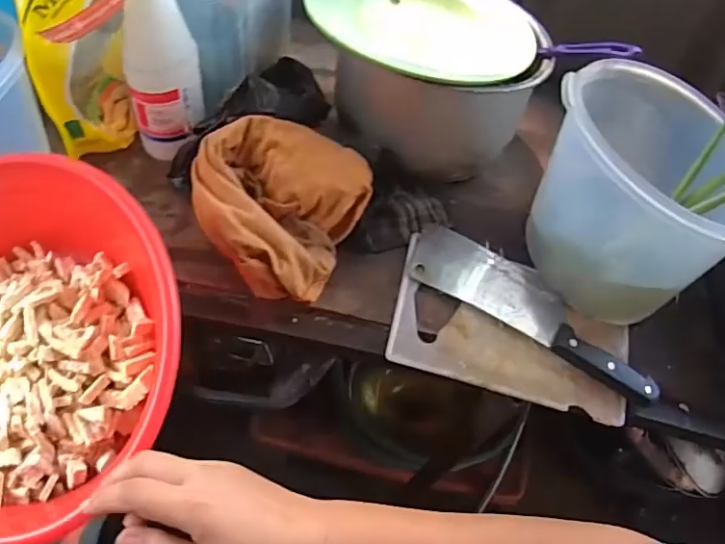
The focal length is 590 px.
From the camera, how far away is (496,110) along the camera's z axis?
23.49 inches

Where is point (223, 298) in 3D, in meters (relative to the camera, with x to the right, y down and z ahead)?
(-0.124, 0.023, 0.526)

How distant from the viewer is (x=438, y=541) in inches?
11.94

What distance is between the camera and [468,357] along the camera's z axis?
1.727 feet

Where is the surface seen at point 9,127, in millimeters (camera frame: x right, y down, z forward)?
(-315, -150, 469)

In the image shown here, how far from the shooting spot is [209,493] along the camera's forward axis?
29.0 centimetres

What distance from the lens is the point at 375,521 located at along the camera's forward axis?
312mm

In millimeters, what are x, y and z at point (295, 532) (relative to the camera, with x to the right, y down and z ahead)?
(-35, 139, 294)

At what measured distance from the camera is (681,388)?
54.5cm

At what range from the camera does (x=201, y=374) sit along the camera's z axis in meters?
1.005

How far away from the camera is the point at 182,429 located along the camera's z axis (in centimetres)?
118.1

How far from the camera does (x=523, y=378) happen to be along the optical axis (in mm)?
525
